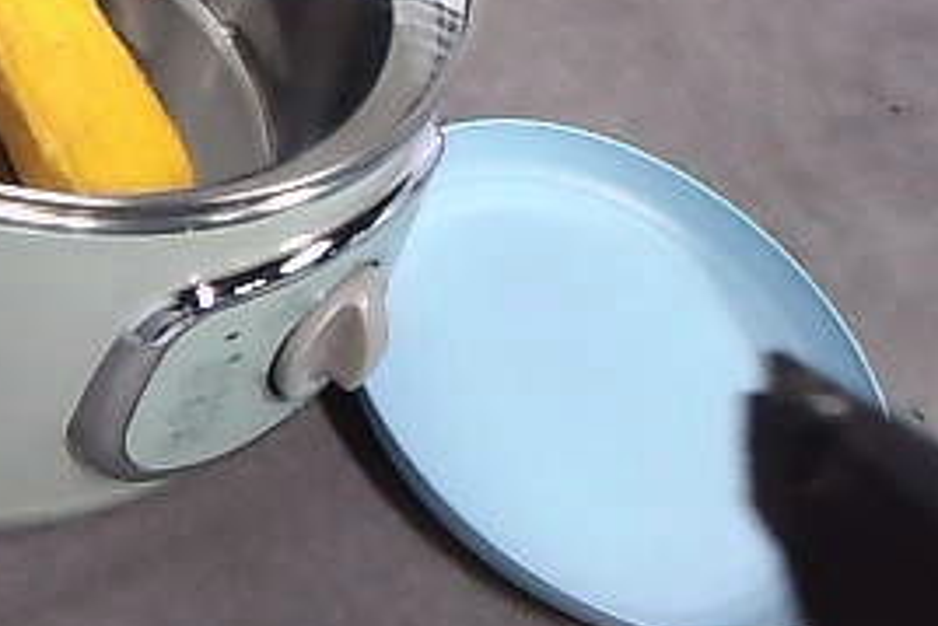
1. Determine the physical width of the knob located at (330, 347).
1.3 inches.
2. Depth of the wide light-blue plate from the viewer?
21.4 inches.
3. Guess how far the knob located at (330, 347) is from the lens.
15.2 inches.
